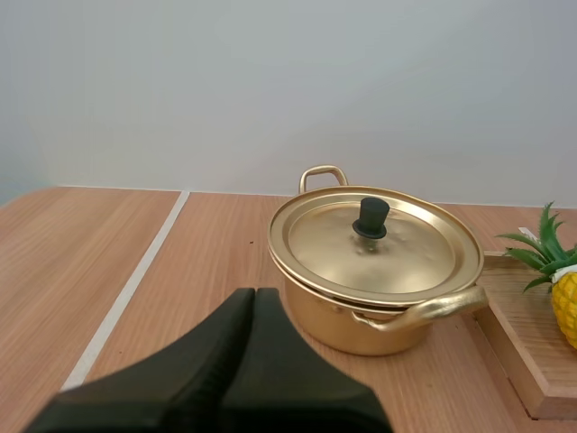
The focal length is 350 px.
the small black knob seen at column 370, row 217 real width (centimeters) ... 2.0
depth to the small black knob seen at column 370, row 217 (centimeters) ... 27.2
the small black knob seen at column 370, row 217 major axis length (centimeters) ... 3.2
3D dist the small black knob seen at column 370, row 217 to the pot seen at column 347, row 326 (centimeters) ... 8.3
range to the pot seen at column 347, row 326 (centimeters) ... 24.6
